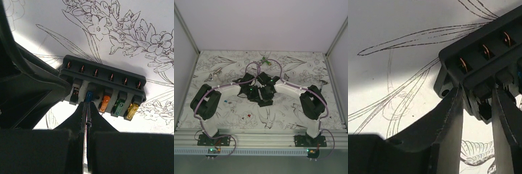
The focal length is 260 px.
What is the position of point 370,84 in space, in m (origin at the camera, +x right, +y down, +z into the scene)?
(-0.032, -0.001, 0.143)

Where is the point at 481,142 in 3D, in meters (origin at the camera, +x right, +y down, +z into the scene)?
(0.043, 0.052, 0.247)

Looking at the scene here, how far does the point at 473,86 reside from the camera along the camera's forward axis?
140mm

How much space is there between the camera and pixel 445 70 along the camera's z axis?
0.153m

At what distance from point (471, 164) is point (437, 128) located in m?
0.190

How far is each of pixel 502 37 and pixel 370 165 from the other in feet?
0.403

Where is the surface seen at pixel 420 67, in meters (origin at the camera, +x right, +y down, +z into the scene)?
(-0.008, -0.011, 0.150)

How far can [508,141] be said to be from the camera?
79 millimetres

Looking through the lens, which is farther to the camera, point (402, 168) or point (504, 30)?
point (504, 30)

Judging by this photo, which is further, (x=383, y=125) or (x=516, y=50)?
(x=383, y=125)

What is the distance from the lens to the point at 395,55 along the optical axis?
13.7cm

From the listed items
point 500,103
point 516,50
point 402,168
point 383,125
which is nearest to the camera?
point 402,168

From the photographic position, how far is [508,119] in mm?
94

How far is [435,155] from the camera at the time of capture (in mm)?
76

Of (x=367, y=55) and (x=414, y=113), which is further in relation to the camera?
(x=414, y=113)

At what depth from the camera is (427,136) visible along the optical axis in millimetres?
82

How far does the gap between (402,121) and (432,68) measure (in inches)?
1.66

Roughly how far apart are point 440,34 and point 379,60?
34 mm

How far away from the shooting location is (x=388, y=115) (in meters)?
0.164

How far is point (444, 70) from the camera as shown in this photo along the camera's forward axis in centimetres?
15.4

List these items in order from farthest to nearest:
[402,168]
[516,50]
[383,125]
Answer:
[383,125], [516,50], [402,168]

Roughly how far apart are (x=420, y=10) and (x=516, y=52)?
0.190 feet

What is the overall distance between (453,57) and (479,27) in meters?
0.024
